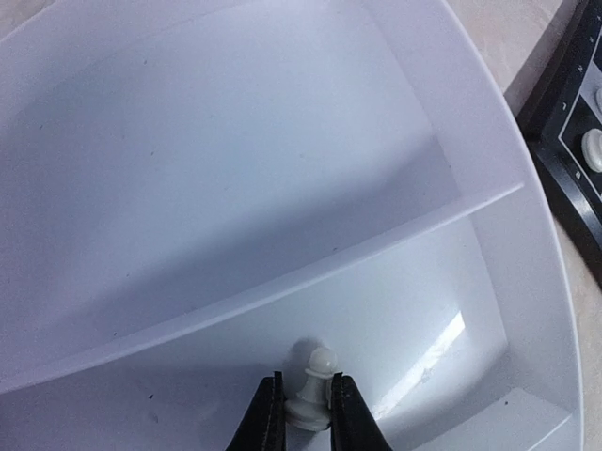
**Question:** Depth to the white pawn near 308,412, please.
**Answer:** The white pawn near 308,412 is at a depth of 8.3 centimetres.

